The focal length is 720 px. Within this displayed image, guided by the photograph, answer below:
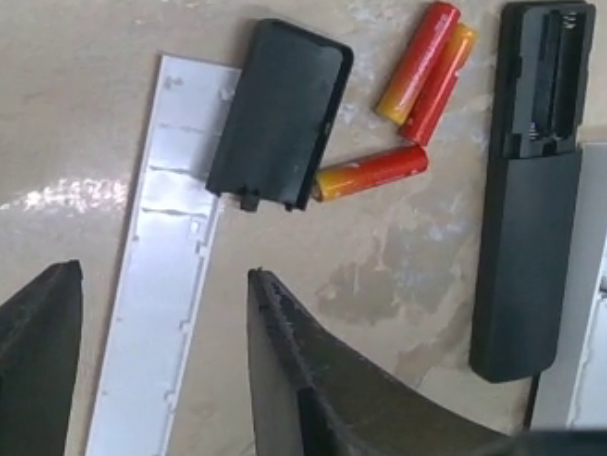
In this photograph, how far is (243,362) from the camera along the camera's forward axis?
0.854 feet

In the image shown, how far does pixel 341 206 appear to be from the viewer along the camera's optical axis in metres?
0.26

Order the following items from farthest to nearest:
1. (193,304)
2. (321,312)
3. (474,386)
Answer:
(474,386) > (321,312) > (193,304)

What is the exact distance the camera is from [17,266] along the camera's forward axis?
209 millimetres

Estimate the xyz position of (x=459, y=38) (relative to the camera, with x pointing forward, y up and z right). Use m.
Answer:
(0.248, 0.064, 0.052)

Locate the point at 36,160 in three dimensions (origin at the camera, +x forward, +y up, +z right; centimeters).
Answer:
(20.1, 1.9, -7.8)

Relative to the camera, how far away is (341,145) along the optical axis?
0.25 meters

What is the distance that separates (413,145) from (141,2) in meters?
0.11

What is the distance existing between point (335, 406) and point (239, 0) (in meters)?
0.16

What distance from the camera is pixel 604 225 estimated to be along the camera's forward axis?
0.973 feet

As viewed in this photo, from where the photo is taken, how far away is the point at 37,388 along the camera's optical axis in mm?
102

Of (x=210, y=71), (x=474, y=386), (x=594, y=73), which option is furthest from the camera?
(x=474, y=386)

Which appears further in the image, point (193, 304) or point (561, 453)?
point (193, 304)

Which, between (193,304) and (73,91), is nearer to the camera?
(73,91)

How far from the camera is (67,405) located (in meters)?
0.13

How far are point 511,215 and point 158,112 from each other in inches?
5.66

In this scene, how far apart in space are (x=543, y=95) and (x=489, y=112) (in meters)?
0.02

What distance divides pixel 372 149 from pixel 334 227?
3.0 cm

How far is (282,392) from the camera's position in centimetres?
9.3

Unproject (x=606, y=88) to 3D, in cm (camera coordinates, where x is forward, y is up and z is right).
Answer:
(30.2, 5.6, 12.0)

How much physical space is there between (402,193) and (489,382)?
0.09m

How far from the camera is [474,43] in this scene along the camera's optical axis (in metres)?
0.26

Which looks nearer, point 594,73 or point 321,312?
point 321,312
